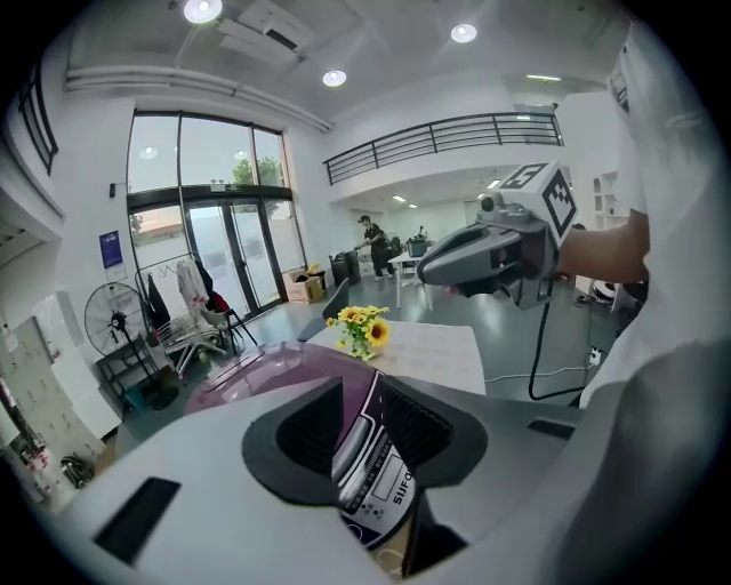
camera depth of the spot at (224, 216) (meters):
2.61
camera range to the spot at (407, 289) (meters):
3.34
the spot at (225, 310) depth (meters):
2.38
farther object (the spot at (274, 152) | the spot at (252, 343)):
spot at (274, 152)
the spot at (218, 191) z distance from camera (meters):
2.37
distance camera to the spot at (280, 314) (meters):
3.26
the spot at (274, 152) ↔ the spot at (407, 289) distance (meters):
4.67
